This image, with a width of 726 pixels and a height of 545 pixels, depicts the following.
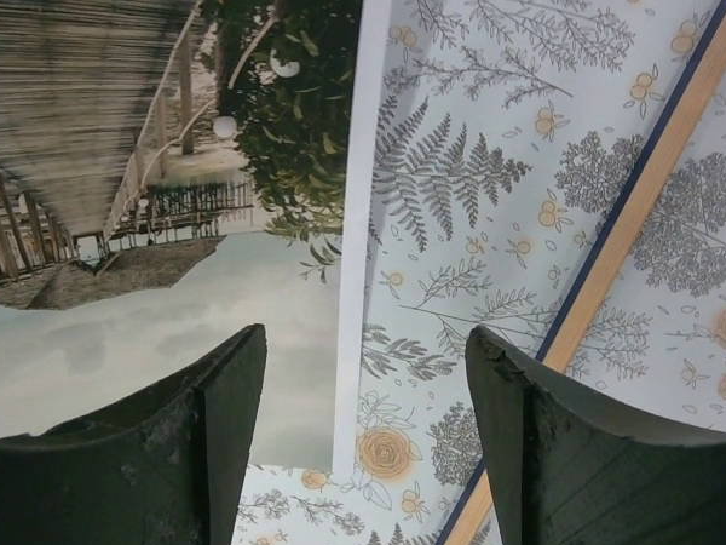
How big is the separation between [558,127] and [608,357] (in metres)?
0.16

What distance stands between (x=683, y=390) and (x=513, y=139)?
20.1 cm

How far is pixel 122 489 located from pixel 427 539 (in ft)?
1.10

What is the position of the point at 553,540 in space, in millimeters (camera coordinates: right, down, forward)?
(34, 48, 82)

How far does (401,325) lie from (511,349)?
0.21 meters

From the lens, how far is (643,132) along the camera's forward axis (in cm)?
29.8

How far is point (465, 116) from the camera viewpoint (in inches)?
12.34

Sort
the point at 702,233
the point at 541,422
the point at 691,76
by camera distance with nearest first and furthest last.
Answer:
the point at 541,422 → the point at 691,76 → the point at 702,233

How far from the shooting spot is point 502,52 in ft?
1.01

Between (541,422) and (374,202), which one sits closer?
(541,422)

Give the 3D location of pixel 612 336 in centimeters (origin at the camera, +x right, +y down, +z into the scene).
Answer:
(16.7, 4.2, 31.2)

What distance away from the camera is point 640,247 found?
0.30 metres

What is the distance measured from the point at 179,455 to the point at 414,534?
314 millimetres

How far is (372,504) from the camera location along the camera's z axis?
1.135ft

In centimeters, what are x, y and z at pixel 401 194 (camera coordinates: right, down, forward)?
(2.6, -5.3, 32.4)

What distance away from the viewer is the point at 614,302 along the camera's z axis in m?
0.31

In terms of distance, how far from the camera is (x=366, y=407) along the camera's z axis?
34.0 centimetres

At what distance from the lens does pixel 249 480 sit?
1.175ft

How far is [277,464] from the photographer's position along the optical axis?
0.35 m

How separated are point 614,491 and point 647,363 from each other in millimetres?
296

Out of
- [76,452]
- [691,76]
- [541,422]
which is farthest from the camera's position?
[691,76]

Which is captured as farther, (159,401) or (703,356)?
(703,356)

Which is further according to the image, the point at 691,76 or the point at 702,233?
the point at 702,233
